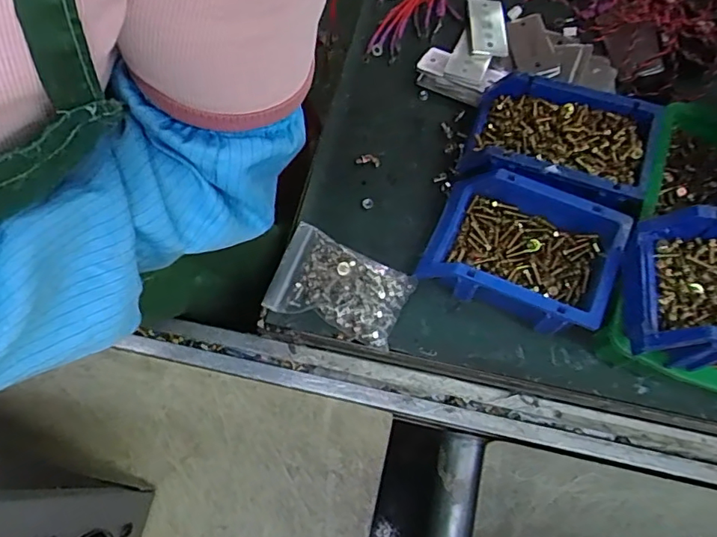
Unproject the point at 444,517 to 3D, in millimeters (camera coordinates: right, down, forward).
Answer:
(77, 224, 482)

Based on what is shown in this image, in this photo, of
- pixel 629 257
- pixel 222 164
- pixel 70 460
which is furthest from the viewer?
pixel 70 460

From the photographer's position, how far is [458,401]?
1.623 ft

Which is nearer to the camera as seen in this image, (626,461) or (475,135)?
(626,461)

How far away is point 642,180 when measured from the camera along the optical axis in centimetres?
45.4

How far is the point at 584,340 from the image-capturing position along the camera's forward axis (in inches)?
19.40

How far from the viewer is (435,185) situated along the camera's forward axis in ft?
1.772

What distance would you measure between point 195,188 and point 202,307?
282 millimetres

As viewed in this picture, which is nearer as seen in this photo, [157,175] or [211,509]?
[157,175]

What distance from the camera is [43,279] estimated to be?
0.755 ft

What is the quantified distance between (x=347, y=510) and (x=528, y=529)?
155 millimetres

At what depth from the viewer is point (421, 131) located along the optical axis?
57.7cm

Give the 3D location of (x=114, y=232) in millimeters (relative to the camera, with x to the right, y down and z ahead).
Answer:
(-111, -16, 244)

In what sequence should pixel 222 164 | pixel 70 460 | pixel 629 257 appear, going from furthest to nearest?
pixel 70 460, pixel 629 257, pixel 222 164

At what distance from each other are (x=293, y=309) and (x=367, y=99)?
254 millimetres

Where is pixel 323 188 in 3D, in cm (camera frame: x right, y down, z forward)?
(-3.6, -8.3, 55.4)

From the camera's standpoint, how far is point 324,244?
512 millimetres

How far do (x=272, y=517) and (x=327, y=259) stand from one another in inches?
9.09

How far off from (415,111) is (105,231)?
413 millimetres

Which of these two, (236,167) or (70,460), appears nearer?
(236,167)

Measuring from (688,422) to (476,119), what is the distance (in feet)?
1.116

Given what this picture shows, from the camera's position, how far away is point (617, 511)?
17.93 inches

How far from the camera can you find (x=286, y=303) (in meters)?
0.500
